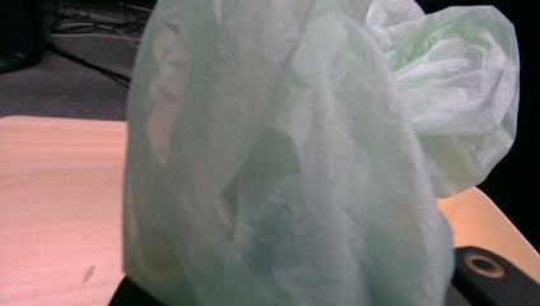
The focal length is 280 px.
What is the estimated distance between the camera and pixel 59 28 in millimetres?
1538

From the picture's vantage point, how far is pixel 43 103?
3.778 ft

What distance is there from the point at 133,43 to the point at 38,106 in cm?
78.0

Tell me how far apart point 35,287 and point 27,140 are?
0.179 m

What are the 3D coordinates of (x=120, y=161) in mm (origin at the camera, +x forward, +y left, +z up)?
(352, 190, -12)

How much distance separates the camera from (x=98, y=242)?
0.276 m

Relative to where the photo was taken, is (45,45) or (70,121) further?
(45,45)

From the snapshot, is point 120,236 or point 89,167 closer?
point 120,236

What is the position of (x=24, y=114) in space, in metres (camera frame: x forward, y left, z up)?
(1.080, 0.962, 0.151)

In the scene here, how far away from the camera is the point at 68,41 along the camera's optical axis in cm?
150.0

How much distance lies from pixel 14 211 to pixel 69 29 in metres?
1.746

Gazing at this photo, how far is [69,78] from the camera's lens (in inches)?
51.53

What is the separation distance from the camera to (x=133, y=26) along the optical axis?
186.2cm

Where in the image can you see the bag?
(287,160)

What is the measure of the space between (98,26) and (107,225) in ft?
6.128

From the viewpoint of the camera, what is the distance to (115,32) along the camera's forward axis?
173.7 cm

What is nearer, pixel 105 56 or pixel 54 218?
pixel 54 218

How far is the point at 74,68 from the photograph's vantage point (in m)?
1.373
